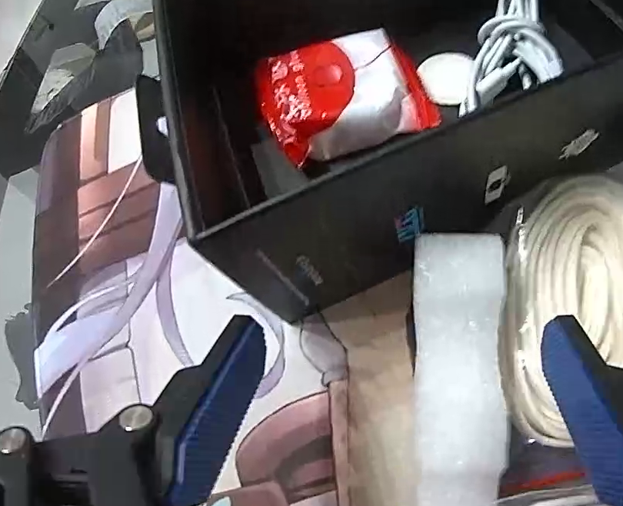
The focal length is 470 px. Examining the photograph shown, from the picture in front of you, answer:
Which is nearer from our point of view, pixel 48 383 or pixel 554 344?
pixel 554 344

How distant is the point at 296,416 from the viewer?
15.4 centimetres

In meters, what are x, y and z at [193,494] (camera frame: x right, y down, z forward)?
(-0.022, 0.042, 0.073)

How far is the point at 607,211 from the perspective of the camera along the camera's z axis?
13.2 centimetres

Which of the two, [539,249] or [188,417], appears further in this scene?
[539,249]

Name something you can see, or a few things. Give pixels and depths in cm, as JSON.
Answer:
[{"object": "black box", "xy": [484, 178], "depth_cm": 12.2}, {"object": "red-and-white soft pack", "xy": [343, 104], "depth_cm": 16.8}]

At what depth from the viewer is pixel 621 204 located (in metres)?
0.131

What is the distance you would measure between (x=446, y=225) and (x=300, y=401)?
76 millimetres

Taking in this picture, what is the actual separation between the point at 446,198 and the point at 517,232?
1.25 inches

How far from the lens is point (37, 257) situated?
0.697 ft

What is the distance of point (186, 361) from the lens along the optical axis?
0.565 ft

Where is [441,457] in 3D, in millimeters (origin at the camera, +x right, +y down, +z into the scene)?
(30, 52, 108)

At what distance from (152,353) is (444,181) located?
0.129 meters

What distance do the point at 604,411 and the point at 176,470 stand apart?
0.246 ft

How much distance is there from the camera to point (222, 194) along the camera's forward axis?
0.438 ft

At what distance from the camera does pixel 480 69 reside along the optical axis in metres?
0.158

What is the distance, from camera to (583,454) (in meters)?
0.076

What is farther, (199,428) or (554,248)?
(554,248)
